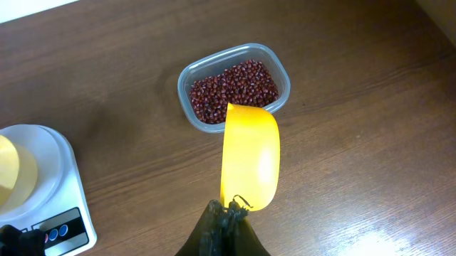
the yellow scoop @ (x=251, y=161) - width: 2.6 cm
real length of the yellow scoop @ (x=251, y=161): 4.5 cm
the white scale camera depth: 33.4 cm
